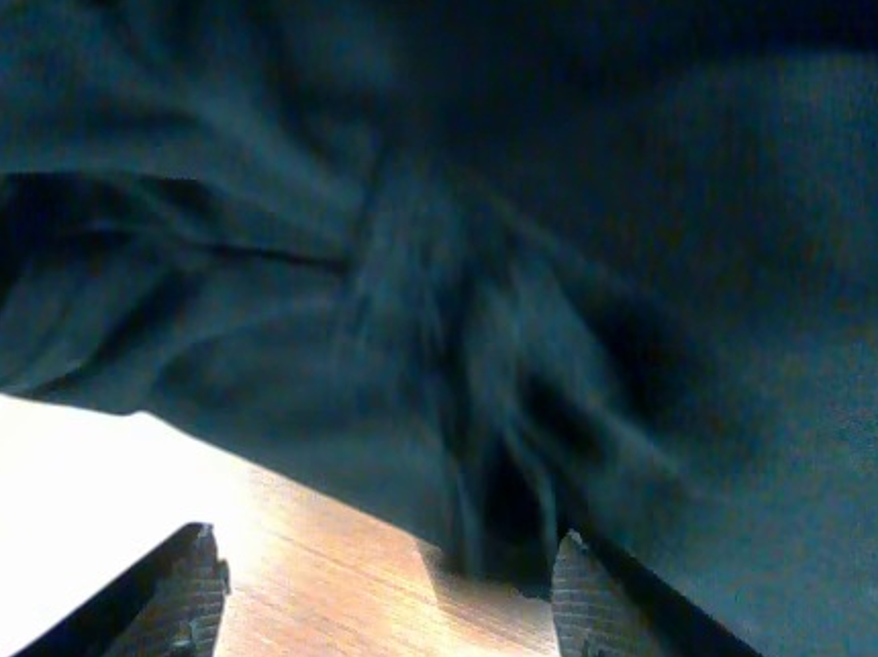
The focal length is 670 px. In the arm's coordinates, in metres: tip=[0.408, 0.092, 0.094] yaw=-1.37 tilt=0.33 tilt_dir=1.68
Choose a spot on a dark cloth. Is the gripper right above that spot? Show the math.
Dark cloth: at (540, 235)
Where the gripper would land: (505, 312)
Offset right in the image ≈ 0.007 m
Offset up in the image ≈ 0.023 m
Image right, in the arm's axes = (cos(yaw), sin(yaw)) = (cos(-1.37), sin(-1.37)) = (0.199, -0.980)
Image up, in the arm's axes = (-sin(yaw), cos(yaw)) = (0.980, 0.199)
Move = offset right × image right + offset up × image up = 0.007 × (0.199, -0.980) + 0.023 × (0.980, 0.199) = (0.024, -0.002) m
New position = tip + move = (0.408, 0.092) + (0.024, -0.002) = (0.432, 0.090) m
Length of the move = √(0.024² + (-0.002)²) = 0.024 m
Lined up (within 0.02 m)? 0.024 ≥ 0.02, so no
